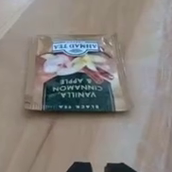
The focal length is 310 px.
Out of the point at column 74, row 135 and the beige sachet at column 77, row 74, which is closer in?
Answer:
point at column 74, row 135
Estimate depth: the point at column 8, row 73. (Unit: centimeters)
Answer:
20.8
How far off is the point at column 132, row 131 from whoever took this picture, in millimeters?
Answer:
178
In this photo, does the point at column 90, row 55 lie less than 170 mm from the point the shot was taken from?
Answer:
nope
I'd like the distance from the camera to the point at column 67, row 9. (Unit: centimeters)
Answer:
27.2
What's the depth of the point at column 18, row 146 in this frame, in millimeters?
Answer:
166
